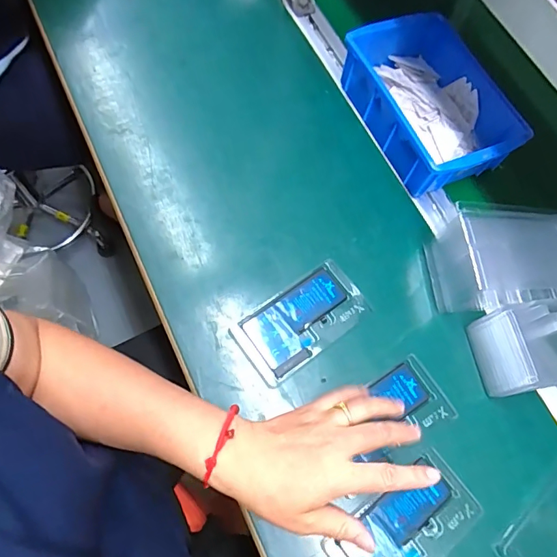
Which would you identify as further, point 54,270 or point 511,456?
point 54,270

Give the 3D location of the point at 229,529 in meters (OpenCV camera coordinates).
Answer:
(-0.066, 0.339, 0.600)

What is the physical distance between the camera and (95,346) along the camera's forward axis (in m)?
0.38

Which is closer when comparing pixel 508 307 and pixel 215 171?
pixel 508 307

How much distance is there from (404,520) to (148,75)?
0.55 meters

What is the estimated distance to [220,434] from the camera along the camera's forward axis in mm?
332

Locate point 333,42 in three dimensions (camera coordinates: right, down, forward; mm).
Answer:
(73, -311, 589)

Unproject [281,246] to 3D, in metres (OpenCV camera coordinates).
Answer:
(0.003, -0.033, 0.463)

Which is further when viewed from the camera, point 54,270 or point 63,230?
point 63,230

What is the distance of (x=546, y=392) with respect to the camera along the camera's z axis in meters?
0.43

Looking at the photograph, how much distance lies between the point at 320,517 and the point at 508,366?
8.27 inches

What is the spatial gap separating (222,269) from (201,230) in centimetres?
5.0

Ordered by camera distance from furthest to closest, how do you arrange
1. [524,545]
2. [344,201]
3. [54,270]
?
[54,270] → [344,201] → [524,545]

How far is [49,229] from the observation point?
1.18 meters

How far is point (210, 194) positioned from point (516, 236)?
11.98 inches

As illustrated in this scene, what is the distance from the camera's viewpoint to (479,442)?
0.41 metres

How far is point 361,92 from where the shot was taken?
50.9 centimetres

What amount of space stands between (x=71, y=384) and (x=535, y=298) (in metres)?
0.40

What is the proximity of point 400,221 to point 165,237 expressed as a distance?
25.2 cm

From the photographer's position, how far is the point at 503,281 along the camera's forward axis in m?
0.40

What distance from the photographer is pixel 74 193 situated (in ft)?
4.01

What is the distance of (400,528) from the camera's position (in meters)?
0.37

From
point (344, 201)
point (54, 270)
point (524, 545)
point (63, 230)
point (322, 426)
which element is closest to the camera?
point (322, 426)
